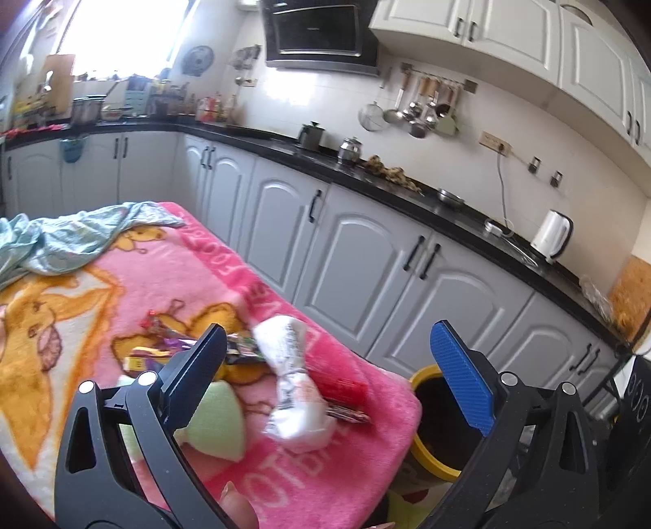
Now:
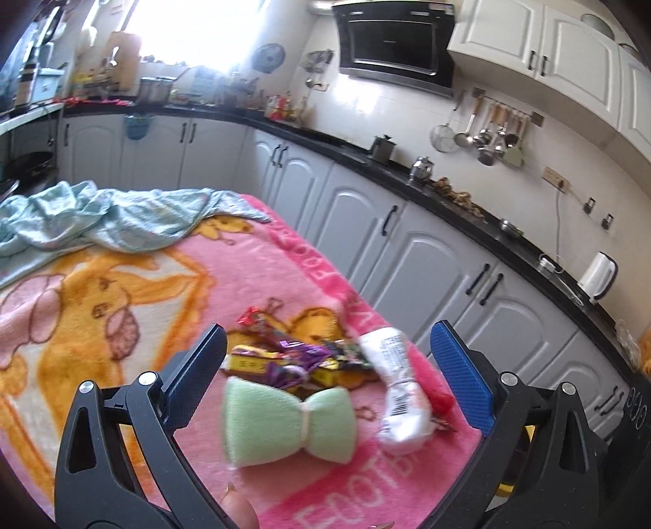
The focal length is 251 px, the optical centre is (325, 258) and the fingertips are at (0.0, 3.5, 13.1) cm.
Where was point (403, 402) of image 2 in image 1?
[289, 395]
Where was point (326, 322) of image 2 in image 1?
[224, 316]
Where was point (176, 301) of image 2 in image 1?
[91, 313]
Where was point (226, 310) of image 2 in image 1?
[131, 316]
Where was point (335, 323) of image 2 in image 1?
[233, 317]
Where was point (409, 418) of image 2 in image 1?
[296, 413]
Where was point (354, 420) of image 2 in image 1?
[241, 415]
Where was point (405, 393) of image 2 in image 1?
[292, 385]
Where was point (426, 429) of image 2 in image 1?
[319, 423]
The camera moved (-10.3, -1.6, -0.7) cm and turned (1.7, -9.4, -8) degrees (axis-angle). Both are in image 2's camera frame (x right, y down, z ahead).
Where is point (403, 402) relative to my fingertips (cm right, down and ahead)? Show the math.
Match in image 1: (289, 395)
Lens distortion: too large to triangulate
Estimated depth ≈ 23.2 cm
Right of the camera ≈ 8.5 cm
Down from the camera ≈ 15.7 cm
Offset = (right, down, depth) − fingertips = (8.5, 15.7, 23.2) − (0.0, 3.5, 13.1) = (8.5, 12.2, 10.1) cm
Is that point where the fingertips would close? no
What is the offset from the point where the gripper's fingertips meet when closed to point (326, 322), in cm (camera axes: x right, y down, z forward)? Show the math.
Match in image 1: (224, 316)
Lens distortion: too large to triangulate
Estimated depth ≈ 36.6 cm
Right of the camera = (x − centre x) × depth ÷ focal length = (326 − 325) × 36.6 ÷ 251 = 0.1 cm
Down from the camera = (y − centre y) × depth ÷ focal length = (322 − 258) × 36.6 ÷ 251 = 9.3 cm
Offset = (right, down, depth) − fingertips = (0.1, 9.3, 36.6) − (0.0, 3.5, 13.1) = (0.1, 5.8, 23.5) cm
Is that point where the fingertips would close? no
